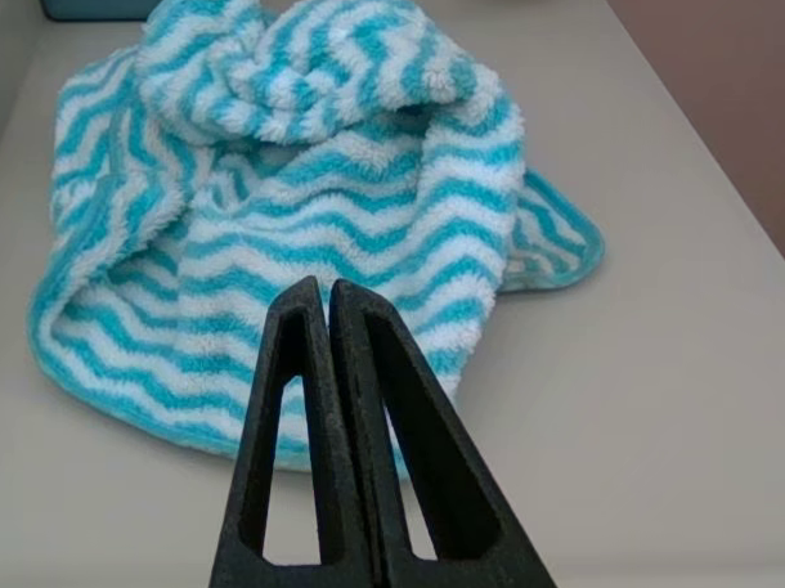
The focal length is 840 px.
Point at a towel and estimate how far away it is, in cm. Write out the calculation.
Location: (295, 196)
Edges: (75, 397), (470, 57)
Size in pixels = √((470 − 75)² + (397 − 57)²) = 521 px
Physical size ≈ 19.0 cm
Distance = focal length × physical size / size in pixels = 840 × 19.0 / 521 = 30.6 cm
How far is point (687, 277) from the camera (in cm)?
34.8
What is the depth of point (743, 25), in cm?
53.7
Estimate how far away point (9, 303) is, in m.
0.350
